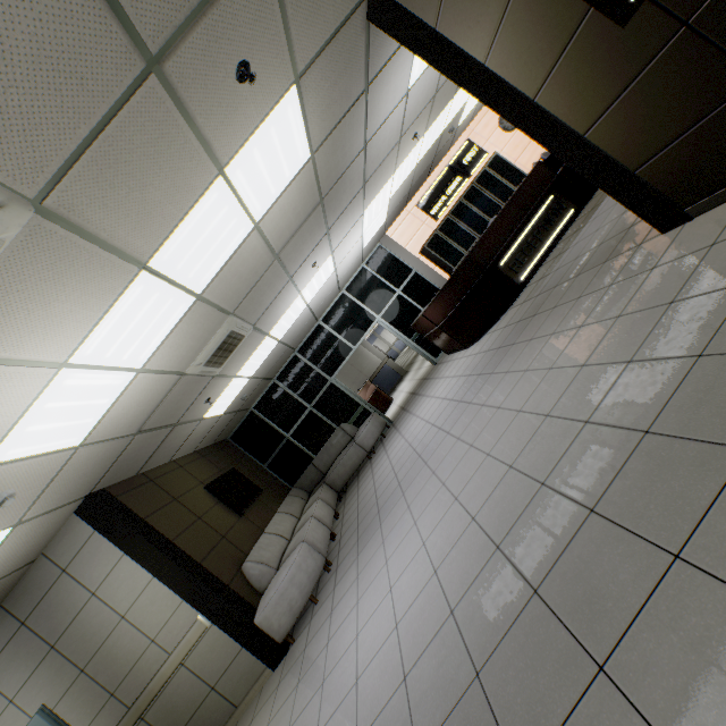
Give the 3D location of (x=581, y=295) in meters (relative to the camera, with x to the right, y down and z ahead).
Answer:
(2.38, -0.73, 3.95)

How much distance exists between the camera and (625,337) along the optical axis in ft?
8.70

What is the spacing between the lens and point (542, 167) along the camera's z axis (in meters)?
6.69

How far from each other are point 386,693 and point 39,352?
10.8 ft

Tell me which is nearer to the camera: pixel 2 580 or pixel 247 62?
pixel 247 62

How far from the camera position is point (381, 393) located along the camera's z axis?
13.2 meters

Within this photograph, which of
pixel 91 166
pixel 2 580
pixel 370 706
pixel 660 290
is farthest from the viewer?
pixel 2 580

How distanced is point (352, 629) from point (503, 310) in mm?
5388

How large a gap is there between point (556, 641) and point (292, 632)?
15.2 feet

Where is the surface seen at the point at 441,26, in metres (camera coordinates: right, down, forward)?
(0.64, -2.73, 2.94)

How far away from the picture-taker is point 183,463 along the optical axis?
7090mm

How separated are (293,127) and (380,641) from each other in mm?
4489

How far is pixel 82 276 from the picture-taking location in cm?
247

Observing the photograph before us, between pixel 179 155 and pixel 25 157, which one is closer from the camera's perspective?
pixel 25 157

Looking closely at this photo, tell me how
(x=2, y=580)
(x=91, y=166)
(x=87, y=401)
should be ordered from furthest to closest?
(x=2, y=580) → (x=87, y=401) → (x=91, y=166)

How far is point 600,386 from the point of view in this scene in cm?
252

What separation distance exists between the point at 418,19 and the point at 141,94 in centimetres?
237

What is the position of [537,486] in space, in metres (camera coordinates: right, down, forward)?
(1.15, 0.81, 2.40)

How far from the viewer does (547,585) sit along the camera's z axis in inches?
70.7

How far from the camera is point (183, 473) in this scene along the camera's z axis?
22.2ft

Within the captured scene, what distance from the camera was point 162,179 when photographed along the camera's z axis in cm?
253

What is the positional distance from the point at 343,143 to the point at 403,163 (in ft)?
10.5

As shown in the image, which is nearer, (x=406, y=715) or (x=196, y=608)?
(x=406, y=715)
